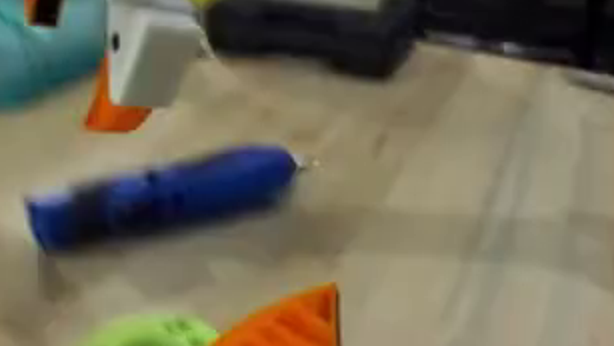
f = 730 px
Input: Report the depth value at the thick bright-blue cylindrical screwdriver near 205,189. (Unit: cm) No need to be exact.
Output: Approximately 54 centimetres.
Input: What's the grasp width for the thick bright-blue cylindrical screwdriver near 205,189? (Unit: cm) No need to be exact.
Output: Approximately 4 centimetres.
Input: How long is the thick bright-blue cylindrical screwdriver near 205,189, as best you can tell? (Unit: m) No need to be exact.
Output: Approximately 0.20 metres.
